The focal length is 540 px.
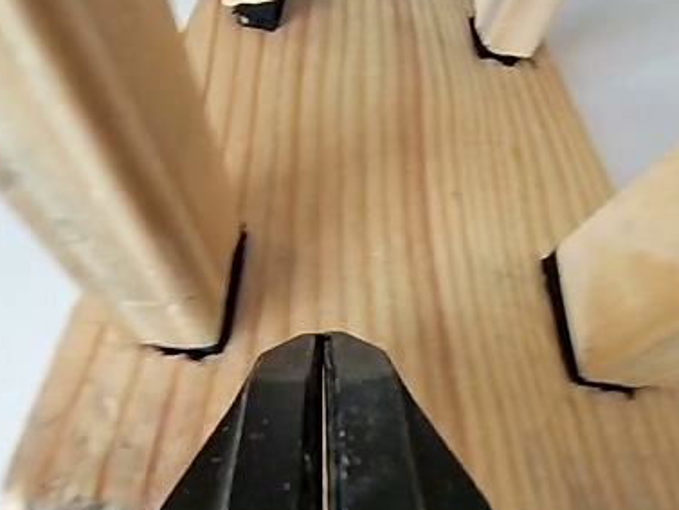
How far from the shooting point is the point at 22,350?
122 mm

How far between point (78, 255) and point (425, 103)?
13.7 cm

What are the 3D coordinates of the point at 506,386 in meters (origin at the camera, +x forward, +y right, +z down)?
(0.120, 0.037, 0.029)

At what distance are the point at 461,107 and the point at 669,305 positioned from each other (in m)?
0.108

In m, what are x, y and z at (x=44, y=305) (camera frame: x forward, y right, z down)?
(0.132, -0.074, 0.013)

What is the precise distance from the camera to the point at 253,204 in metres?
0.149

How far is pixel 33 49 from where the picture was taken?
0.068 m

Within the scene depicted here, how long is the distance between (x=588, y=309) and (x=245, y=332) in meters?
0.078

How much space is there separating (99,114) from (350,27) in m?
0.161

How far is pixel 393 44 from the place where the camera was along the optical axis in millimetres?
218

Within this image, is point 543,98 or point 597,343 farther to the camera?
point 543,98

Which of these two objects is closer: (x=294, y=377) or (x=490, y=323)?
(x=294, y=377)

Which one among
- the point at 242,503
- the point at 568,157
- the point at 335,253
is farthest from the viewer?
the point at 568,157

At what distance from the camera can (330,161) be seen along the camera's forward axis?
16.6 centimetres

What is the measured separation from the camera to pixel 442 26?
0.235 meters

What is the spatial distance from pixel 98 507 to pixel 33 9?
7.9cm

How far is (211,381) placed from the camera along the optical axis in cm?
10.9

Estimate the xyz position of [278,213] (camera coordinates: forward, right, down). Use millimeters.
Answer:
(148, -17, -11)

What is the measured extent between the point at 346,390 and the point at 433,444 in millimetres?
14

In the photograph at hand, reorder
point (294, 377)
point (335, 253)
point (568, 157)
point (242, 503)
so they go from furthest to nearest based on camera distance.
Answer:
point (568, 157) → point (335, 253) → point (294, 377) → point (242, 503)

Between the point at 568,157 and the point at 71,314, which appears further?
the point at 568,157

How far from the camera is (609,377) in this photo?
0.123 m

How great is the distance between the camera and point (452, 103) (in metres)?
0.199
